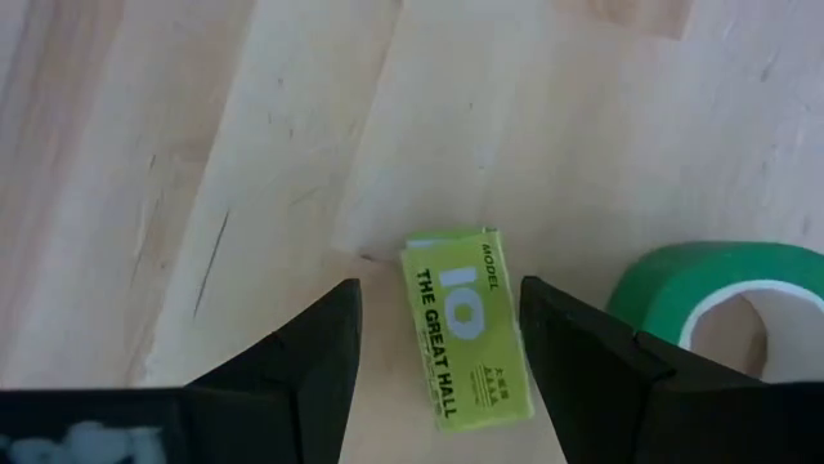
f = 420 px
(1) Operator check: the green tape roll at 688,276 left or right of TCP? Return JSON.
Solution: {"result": "right"}
